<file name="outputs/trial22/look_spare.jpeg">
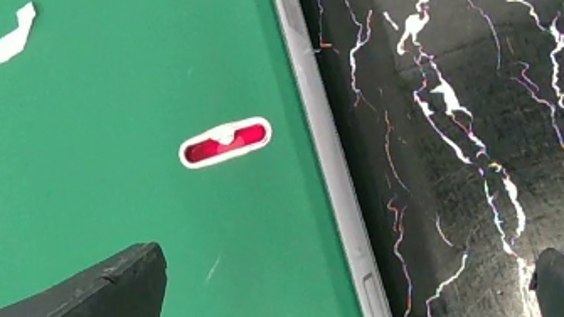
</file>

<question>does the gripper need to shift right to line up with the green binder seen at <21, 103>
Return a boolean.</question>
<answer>false</answer>
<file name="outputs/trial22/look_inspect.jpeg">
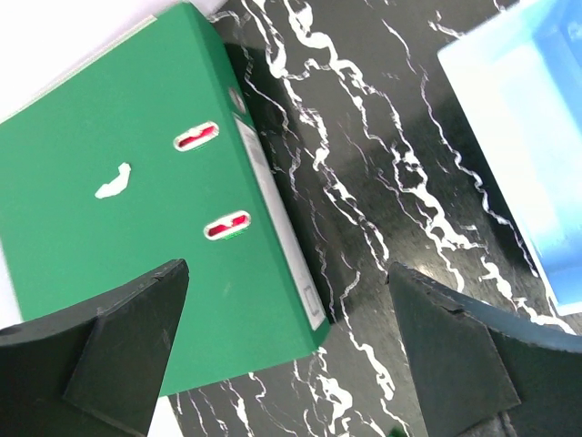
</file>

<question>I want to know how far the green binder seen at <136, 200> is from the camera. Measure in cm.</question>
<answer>Approximately 31.3 cm.</answer>
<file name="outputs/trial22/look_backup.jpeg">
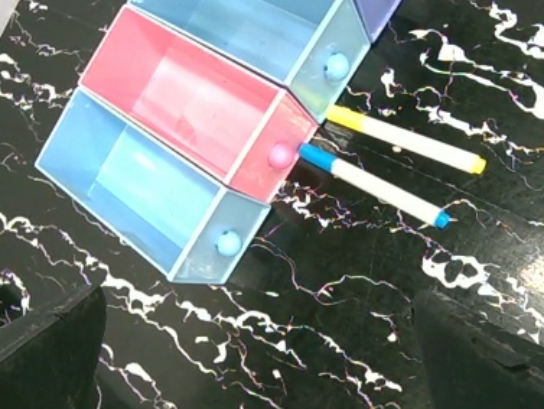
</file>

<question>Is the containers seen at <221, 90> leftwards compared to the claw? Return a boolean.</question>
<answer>true</answer>
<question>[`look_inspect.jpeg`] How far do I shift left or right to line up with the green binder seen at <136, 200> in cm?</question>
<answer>Maybe 13.7 cm left.</answer>
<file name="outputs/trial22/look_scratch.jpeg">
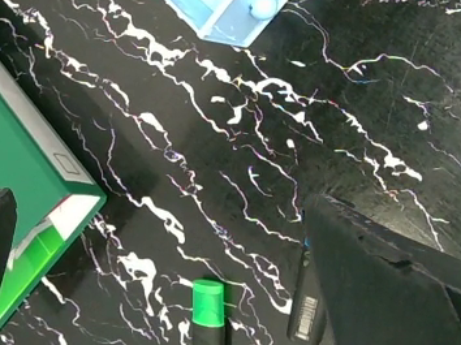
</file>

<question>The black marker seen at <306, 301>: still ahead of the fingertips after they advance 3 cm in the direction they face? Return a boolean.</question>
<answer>true</answer>
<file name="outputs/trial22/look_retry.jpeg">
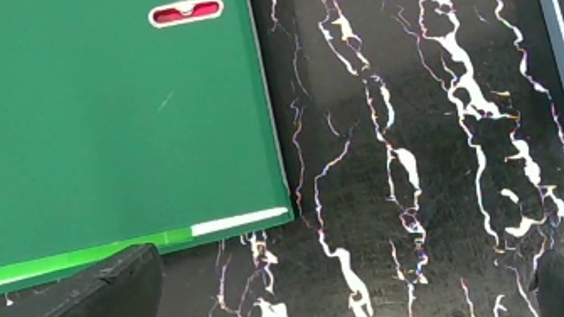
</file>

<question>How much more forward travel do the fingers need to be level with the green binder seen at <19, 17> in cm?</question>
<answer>Looks like 21.6 cm.</answer>
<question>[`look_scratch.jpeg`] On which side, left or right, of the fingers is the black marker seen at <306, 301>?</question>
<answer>right</answer>
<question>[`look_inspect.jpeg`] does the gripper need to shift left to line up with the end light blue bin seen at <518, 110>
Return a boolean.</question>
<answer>false</answer>
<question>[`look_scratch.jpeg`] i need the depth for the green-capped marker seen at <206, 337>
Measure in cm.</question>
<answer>Roughly 39.9 cm.</answer>
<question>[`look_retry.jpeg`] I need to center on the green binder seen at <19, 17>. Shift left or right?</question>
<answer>left</answer>
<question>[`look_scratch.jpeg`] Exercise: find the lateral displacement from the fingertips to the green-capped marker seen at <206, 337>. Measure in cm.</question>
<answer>Approximately 3.3 cm right.</answer>
